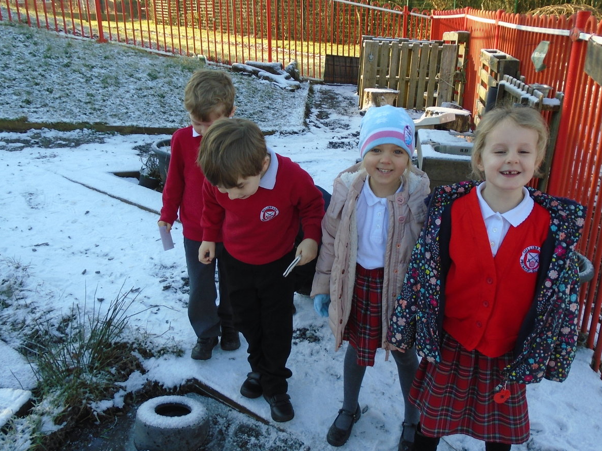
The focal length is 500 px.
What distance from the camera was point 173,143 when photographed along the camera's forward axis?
252 cm

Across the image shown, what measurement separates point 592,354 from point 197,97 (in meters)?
2.51

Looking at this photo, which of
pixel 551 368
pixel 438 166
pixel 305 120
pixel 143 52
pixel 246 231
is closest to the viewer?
pixel 551 368

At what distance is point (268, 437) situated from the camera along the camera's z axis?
231cm

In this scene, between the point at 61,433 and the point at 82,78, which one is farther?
the point at 82,78

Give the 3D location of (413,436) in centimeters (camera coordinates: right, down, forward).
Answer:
(49, 93, 218)

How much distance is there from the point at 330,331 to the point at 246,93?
7581 mm

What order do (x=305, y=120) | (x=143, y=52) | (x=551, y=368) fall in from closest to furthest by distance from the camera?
1. (x=551, y=368)
2. (x=305, y=120)
3. (x=143, y=52)

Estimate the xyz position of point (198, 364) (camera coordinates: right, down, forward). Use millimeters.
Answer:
(-551, 753, 2710)

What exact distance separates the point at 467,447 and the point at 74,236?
11.1 feet

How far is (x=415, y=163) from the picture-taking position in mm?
4396

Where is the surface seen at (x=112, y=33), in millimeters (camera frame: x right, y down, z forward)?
(-5343, -5455, 14279)

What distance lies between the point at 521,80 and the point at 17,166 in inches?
216

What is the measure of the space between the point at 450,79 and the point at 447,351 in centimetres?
822

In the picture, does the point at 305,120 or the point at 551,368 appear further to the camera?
the point at 305,120

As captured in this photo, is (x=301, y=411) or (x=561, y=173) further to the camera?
(x=561, y=173)

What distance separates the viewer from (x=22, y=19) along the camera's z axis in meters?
12.3

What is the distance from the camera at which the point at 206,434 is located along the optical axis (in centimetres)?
227

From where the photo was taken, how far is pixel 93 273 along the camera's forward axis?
11.8 feet

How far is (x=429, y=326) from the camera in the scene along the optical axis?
176cm

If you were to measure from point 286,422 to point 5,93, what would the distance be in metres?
7.96

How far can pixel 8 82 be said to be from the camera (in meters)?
8.47

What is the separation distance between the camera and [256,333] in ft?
7.74
